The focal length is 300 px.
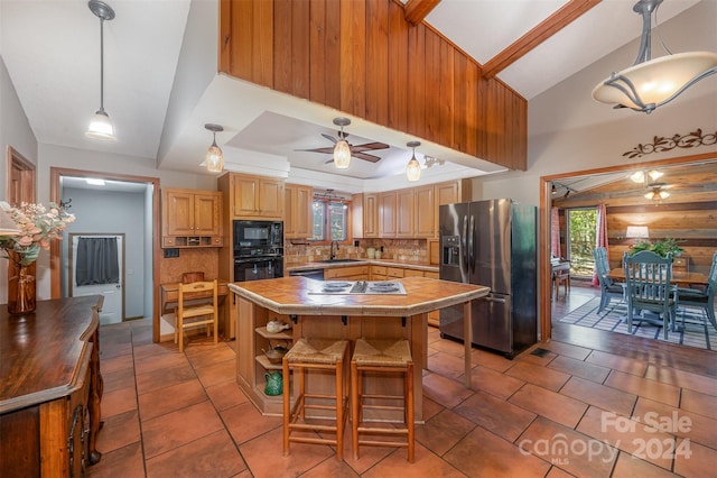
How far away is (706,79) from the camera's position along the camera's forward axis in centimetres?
277

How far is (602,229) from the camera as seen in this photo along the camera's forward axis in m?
7.36

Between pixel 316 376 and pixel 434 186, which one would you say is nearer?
pixel 316 376

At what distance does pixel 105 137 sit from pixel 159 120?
121 cm

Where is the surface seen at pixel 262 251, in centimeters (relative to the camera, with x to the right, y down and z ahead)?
(-129, 17, 398)

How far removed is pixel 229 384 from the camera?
2738 millimetres

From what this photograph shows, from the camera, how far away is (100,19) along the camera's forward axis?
2.09 metres

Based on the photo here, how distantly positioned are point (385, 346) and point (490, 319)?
1.93m

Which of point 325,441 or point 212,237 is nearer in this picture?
point 325,441

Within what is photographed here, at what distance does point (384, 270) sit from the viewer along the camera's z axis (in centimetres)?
509

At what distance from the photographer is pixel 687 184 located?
242 inches

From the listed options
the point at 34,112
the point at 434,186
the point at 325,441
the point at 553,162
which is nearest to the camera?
the point at 325,441

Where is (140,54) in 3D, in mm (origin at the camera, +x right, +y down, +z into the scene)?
(-1787, -1512, 2426)

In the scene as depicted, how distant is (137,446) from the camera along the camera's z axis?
6.39 feet

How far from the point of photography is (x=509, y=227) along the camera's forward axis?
3.25m

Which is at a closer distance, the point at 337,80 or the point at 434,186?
the point at 337,80

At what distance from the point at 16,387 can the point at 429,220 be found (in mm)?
4447

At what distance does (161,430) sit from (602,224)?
928cm

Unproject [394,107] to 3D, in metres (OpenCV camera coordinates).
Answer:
(0.28, -1.00, 2.24)

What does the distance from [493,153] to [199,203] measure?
362cm

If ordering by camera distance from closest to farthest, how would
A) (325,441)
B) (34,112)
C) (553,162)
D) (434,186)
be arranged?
(325,441) < (34,112) < (553,162) < (434,186)

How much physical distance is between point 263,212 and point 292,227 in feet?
2.50

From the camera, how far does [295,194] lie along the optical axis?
4.77m
